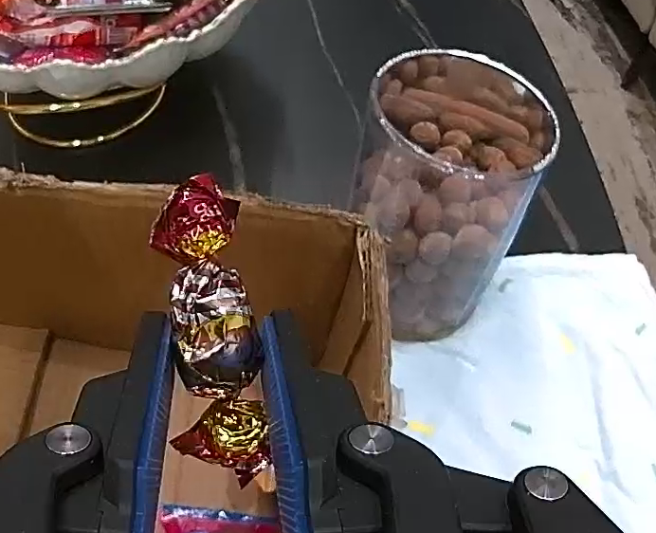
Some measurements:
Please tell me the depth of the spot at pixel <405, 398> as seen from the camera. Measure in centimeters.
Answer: Approximately 33 cm
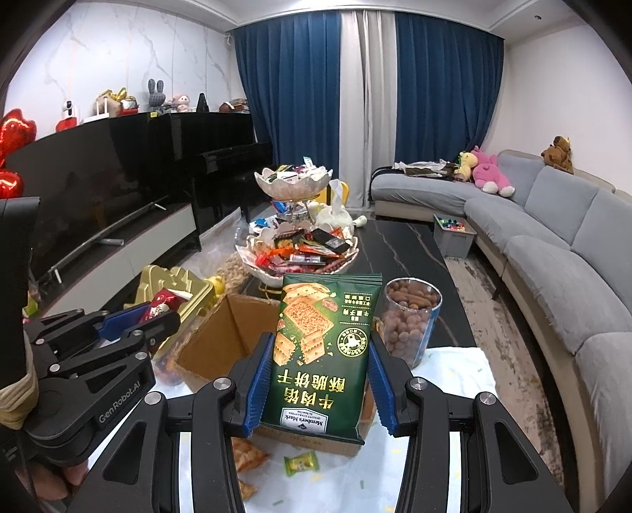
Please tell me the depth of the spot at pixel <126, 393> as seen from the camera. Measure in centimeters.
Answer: Approximately 7 cm
